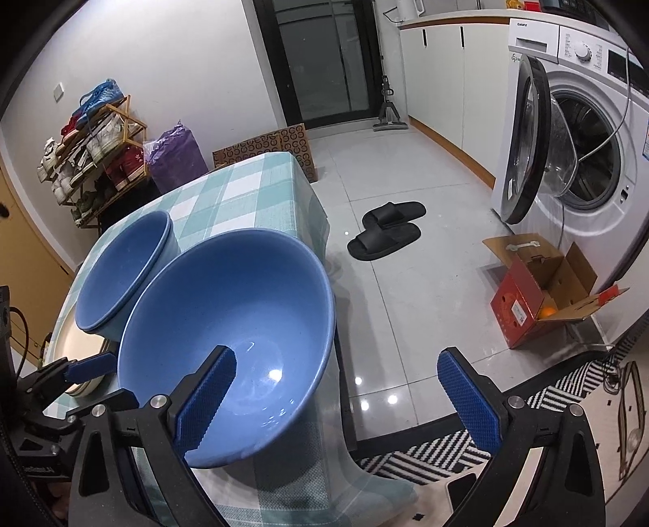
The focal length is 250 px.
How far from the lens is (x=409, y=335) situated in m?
0.67

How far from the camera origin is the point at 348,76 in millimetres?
1375

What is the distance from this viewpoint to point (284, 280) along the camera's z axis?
0.621ft

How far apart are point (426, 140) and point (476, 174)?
1.791 ft

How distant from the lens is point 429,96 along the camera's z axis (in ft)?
3.91

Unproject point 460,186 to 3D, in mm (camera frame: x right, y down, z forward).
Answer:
(613, -461, 1060)

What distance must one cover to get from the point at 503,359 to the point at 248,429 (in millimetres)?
683

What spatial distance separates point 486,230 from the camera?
0.86m

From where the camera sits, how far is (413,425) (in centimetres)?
51.4

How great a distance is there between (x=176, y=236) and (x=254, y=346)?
303 mm

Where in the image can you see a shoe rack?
[88, 150]

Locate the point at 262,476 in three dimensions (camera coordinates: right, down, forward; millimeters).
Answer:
(-57, 153, 142)

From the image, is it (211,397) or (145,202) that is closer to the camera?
(211,397)

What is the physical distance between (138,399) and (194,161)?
1.18 metres

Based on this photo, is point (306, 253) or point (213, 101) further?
point (213, 101)

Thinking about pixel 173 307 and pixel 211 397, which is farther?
pixel 173 307

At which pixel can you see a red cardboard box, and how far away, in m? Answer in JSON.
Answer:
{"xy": [540, 296], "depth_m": 0.411}

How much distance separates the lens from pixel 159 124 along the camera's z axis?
0.84 m

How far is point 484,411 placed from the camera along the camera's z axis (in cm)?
6.4
